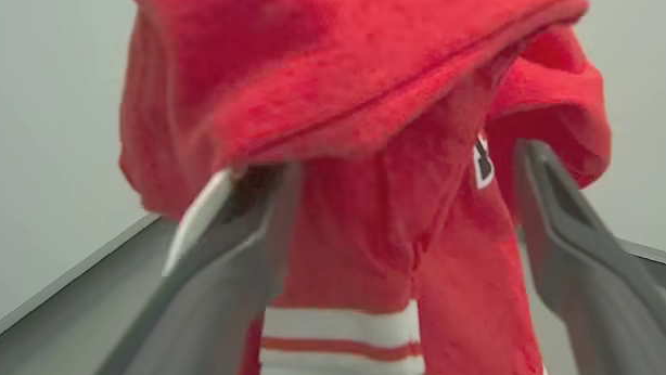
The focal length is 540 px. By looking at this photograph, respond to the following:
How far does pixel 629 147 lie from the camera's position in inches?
25.10

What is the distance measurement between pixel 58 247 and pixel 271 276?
71.4 cm

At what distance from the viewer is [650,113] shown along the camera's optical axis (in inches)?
23.74

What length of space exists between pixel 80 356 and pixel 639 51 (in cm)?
78.7

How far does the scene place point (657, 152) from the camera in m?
0.624

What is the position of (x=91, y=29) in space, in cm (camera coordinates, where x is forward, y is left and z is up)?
(65.8, 29.4, 19.2)

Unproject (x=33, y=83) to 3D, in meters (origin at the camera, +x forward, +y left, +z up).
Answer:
(0.622, 0.337, 0.118)

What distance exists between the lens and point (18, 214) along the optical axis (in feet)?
2.165

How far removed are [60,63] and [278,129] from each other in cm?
64.6

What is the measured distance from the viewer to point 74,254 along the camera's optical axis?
0.744 metres

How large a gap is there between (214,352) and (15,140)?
0.650 metres

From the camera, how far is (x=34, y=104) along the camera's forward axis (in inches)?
24.79

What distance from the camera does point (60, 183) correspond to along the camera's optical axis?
69.3 centimetres

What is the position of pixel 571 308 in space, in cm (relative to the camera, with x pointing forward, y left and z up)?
(7.9, -3.5, -1.8)

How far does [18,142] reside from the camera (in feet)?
2.067

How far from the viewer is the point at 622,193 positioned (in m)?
0.676
